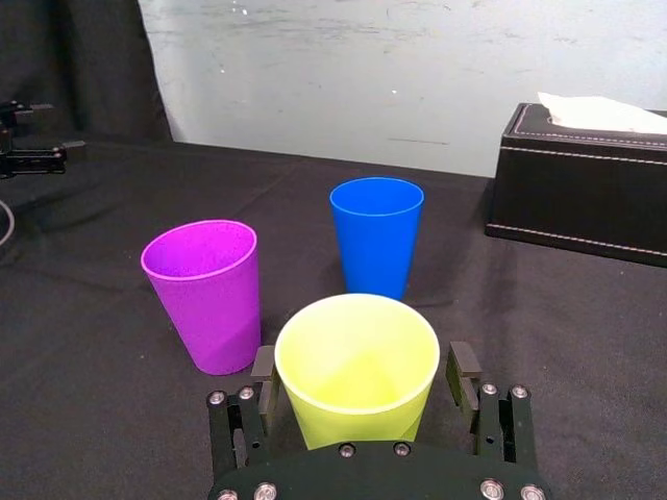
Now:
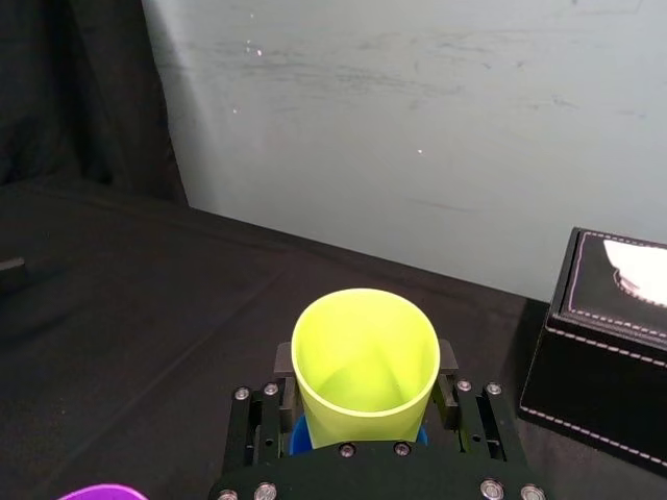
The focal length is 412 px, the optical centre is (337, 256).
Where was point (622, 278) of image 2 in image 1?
[553, 117]
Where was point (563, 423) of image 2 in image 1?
[522, 230]
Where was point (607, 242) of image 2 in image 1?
[542, 95]
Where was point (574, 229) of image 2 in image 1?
[520, 104]
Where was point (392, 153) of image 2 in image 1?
[369, 96]
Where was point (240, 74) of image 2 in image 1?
[226, 34]
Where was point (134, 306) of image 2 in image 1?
[166, 202]
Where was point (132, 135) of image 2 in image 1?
[127, 95]
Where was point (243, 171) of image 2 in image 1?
[231, 128]
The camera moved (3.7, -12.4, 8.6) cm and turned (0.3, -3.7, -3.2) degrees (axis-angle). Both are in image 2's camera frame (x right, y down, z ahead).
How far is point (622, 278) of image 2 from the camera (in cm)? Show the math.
In image 1: (553, 117)
Lens distortion: small
Corrected for the turn = (553, 117) rotated by (-0.3, 3.7, 3.2) degrees = (596, 128)
Disparity in y = 128 - 278 = -150 px
Pixels from centre = 128 - 256 = -128 px
Depth = (focal length * move down - pixels from centre * move ahead) / disparity = (412 * (-12.4) - (-128) * 8.6) / (-150) = (-5108.8 - (-1100.8)) / (-150) = -4008 / (-150) = 26.7 cm
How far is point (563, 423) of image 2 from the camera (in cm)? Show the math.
In image 1: (522, 230)
Lens distortion: small
Corrected for the turn = (522, 230) rotated by (-0.3, 3.7, 3.2) degrees = (556, 243)
Disparity in y = 243 - 423 = -180 px
Pixels from centre = 243 - 256 = -13 px
Depth = (focal length * move down - pixels from centre * move ahead) / disparity = (412 * (-12.4) - (-13) * 8.6) / (-180) = (-5108.8 - (-111.8)) / (-180) = -4997 / (-180) = 27.8 cm
